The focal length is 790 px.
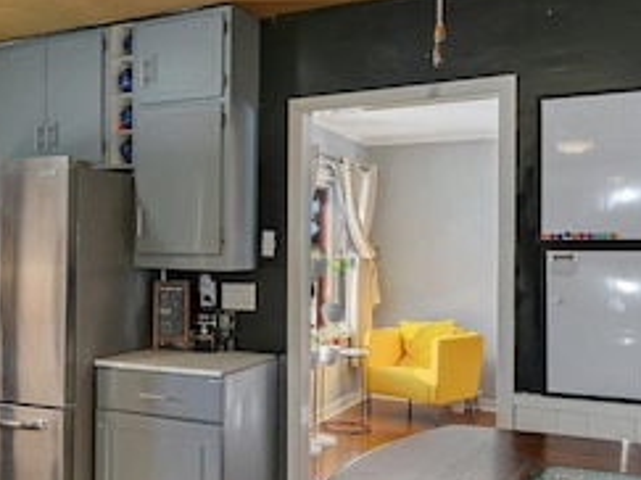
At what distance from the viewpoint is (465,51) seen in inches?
136

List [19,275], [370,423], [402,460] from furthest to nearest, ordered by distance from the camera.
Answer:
1. [370,423]
2. [19,275]
3. [402,460]

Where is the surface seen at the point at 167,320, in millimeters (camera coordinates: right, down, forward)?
(-741, 388, 3730)

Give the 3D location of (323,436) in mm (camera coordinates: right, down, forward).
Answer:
(-16, 1468, 6031)

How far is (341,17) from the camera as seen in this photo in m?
3.65

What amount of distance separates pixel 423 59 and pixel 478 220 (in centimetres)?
422

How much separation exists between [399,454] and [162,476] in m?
1.65

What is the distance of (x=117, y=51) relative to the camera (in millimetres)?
3665

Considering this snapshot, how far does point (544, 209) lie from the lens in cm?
334

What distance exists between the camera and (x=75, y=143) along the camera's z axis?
372 cm

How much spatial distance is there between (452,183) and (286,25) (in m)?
4.23

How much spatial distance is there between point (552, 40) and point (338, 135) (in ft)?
12.5

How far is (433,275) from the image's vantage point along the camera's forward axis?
7.73m

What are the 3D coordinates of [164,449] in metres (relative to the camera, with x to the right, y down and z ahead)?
(-0.65, 0.88, 3.23)

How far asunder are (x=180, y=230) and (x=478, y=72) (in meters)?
1.40

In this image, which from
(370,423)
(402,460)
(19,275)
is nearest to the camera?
(402,460)

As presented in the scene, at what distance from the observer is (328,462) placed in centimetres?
537

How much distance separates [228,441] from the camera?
10.5 ft

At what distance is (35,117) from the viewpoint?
3.81m

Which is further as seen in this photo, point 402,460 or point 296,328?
point 296,328

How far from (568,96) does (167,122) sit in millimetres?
1631

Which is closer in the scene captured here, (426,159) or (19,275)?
(19,275)

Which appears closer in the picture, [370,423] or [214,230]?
[214,230]
